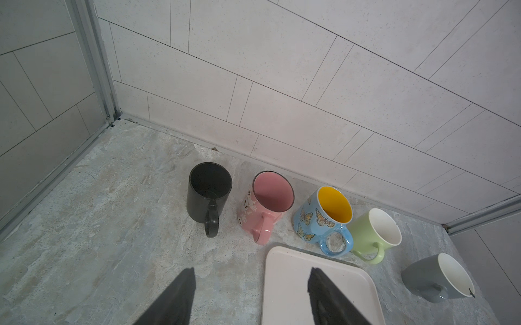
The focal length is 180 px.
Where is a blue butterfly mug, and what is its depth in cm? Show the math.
Position in the image: (323, 217)
Edge pixels: (312, 242), (348, 202)
Size in the image = sqrt((348 - 312)**2 + (242 - 202)**2) = 54 px
Real size ~ 11.9 cm
Depth = focal length * real size / size in the image = 180 * 11.9 / 54 = 39.7 cm
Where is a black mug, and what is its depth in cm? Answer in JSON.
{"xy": [210, 178], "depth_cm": 38.9}
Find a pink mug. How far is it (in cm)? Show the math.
Position in the image: (270, 197)
Edge pixels: (246, 231), (283, 176)
Size in the image = sqrt((283 - 246)**2 + (231 - 176)**2) = 66 px
Real size ~ 13.4 cm
Depth = focal length * real size / size in the image = 180 * 13.4 / 66 = 36.5 cm
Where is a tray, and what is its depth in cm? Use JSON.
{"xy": [286, 306], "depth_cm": 34.5}
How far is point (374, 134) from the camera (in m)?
0.475
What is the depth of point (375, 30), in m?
0.328
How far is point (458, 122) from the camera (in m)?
0.423
